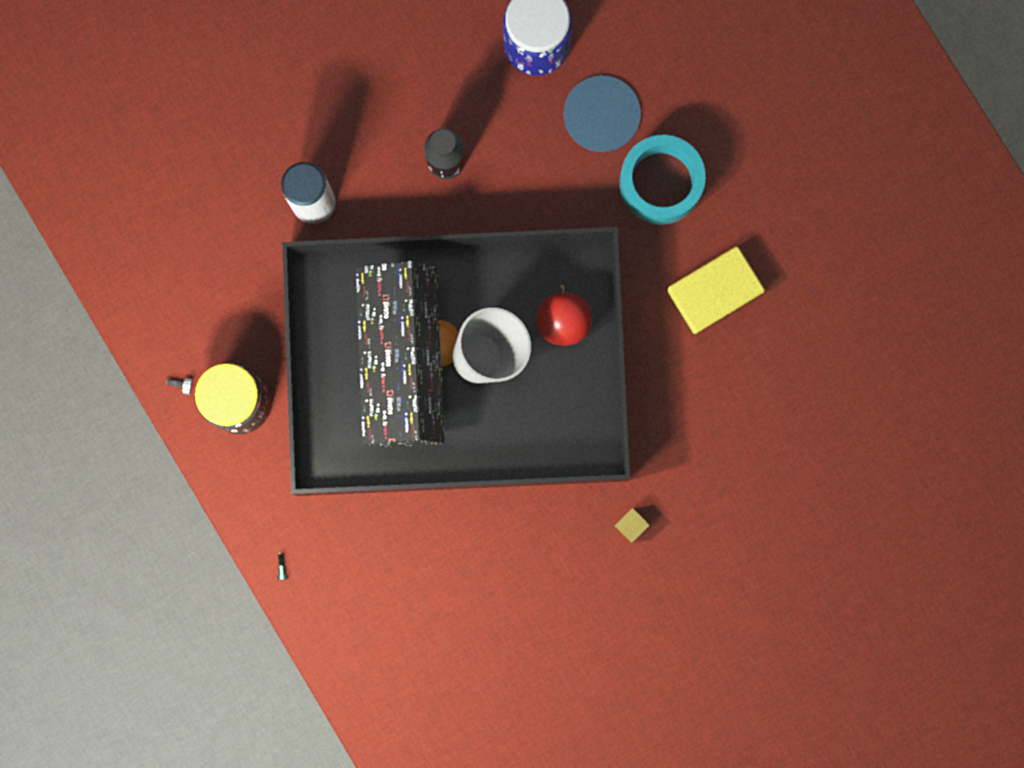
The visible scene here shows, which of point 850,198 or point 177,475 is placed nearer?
point 850,198

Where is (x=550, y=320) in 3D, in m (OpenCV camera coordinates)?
(0.046, -0.076, 2.624)

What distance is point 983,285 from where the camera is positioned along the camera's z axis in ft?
8.828

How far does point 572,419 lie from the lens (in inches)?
105.34

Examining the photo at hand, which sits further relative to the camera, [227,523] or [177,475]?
[177,475]

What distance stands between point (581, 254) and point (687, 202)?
0.146 m

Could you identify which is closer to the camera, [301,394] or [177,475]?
[301,394]

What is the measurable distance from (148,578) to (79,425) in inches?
10.66

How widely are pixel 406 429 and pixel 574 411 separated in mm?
236

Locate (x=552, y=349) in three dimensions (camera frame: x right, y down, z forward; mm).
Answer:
(49, -42, 2683)

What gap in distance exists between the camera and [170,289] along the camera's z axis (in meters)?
2.696

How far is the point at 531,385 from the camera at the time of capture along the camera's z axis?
8.792 ft

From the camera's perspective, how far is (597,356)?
2.682 metres

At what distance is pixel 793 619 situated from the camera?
265.6 cm

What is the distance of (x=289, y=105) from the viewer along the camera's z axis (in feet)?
8.908

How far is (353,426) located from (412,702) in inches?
13.41

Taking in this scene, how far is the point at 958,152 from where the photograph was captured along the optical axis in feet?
8.876
